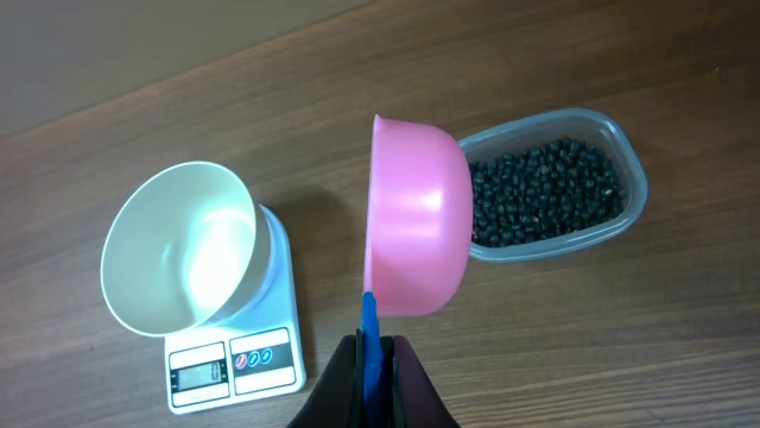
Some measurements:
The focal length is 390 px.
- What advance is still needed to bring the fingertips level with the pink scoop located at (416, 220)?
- 26 millimetres
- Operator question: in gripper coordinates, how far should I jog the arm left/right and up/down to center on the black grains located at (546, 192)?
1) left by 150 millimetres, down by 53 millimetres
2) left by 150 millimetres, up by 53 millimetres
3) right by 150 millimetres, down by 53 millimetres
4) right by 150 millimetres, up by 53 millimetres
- 3
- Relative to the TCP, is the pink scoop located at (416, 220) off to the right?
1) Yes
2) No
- 1
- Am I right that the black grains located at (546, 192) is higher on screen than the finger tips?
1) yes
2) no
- 1
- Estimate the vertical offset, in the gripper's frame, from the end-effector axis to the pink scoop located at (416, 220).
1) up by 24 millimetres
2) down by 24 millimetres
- 1
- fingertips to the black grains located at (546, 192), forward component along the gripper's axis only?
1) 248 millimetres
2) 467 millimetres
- 1
